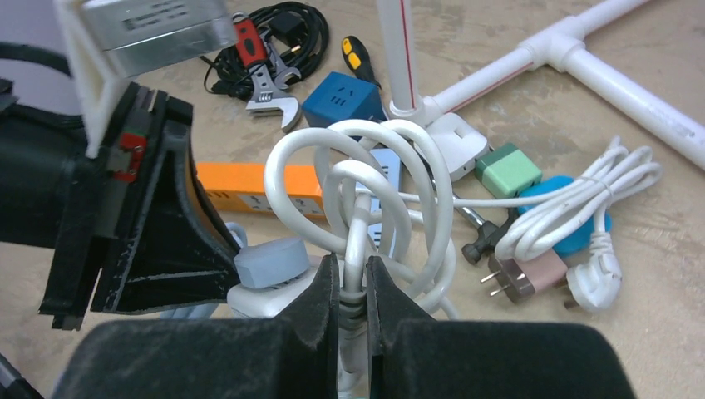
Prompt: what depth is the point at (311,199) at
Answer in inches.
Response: 12.6

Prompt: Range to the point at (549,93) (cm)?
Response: 38.6

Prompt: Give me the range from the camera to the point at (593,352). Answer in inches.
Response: 1.3

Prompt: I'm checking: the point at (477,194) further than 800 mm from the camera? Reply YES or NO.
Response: NO

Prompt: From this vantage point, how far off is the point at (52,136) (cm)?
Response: 14.2

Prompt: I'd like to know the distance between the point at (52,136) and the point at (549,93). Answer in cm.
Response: 41.8

